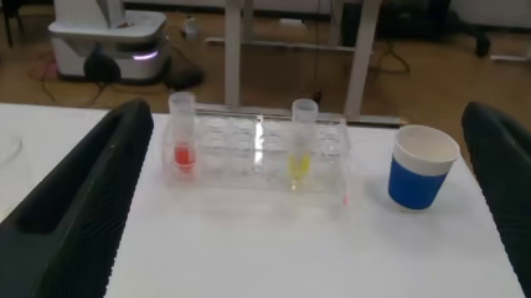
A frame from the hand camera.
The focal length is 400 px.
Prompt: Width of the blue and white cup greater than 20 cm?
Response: no

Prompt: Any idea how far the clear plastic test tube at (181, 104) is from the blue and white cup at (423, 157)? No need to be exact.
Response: ~29 cm

